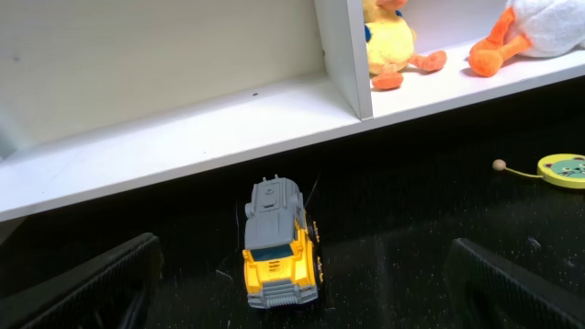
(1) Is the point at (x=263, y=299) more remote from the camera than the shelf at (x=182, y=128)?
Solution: no
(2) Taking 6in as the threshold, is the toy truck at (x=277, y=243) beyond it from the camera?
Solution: yes
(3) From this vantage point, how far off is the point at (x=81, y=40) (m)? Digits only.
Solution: 0.401
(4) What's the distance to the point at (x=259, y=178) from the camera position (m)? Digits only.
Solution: 0.422
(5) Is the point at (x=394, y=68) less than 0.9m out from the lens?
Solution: yes
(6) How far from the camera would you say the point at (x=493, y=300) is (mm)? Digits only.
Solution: 76
